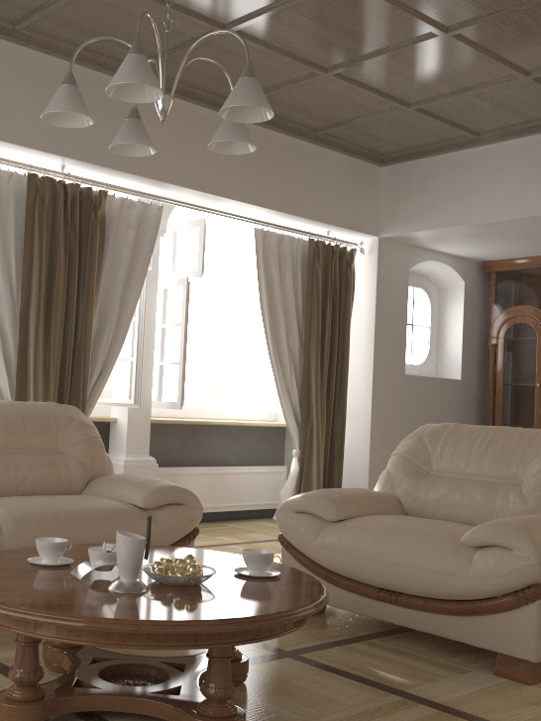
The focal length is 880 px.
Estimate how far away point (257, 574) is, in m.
2.829
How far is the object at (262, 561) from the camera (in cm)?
283.1
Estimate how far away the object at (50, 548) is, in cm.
285.3
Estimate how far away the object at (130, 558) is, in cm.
252.8
